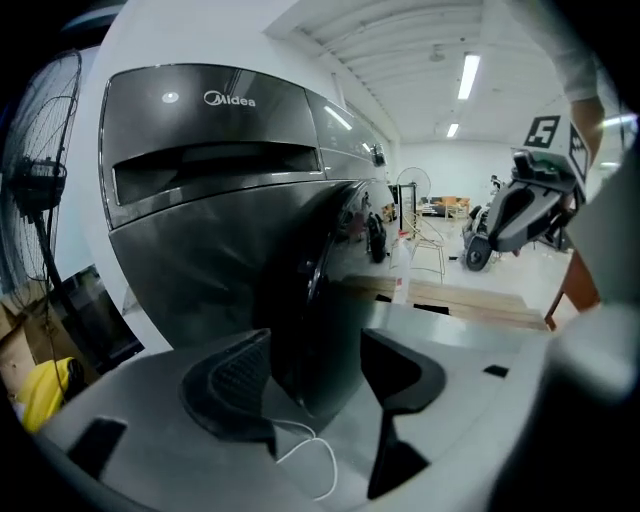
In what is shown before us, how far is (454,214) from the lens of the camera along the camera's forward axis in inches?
129.39

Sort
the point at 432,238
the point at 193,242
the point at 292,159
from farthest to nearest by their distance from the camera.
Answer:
1. the point at 432,238
2. the point at 292,159
3. the point at 193,242

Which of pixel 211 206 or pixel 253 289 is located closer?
pixel 211 206

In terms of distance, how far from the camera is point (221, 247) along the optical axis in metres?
0.105

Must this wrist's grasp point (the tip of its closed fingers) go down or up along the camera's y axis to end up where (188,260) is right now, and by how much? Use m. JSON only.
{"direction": "up", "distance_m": 0.050}

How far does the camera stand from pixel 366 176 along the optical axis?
27.6 centimetres

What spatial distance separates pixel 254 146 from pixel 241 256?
9.8 centimetres

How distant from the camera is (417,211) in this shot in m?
3.834

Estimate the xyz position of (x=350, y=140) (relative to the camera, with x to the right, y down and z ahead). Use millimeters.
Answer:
(52, -198, 218)

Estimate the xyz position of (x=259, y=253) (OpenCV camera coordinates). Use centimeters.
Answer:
(-5.4, -0.2, 13.1)

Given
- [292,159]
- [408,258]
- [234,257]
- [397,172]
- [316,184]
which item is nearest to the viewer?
[234,257]

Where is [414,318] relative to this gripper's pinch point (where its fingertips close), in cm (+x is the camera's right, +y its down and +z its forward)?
(54.7, 31.2, 65.6)

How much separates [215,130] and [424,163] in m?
6.765

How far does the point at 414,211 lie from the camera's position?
2660 millimetres

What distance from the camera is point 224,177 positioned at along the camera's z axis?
0.097 metres

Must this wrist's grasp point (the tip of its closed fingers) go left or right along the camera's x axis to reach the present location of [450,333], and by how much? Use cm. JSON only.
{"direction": "right", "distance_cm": 67.6}

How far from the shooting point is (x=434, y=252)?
214.0 cm

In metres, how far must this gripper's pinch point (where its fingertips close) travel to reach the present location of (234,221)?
0.111

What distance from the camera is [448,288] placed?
117.9 cm

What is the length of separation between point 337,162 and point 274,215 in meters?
0.132

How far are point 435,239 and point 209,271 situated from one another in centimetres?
355.2

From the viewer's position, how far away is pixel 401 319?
2.559 feet

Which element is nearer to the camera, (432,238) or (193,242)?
(193,242)

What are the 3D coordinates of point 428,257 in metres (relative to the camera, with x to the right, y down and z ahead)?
(1.672, 0.019, 2.037)

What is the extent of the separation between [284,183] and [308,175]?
0.118ft

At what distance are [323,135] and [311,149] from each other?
3.6 centimetres

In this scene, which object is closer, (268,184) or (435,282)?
(268,184)
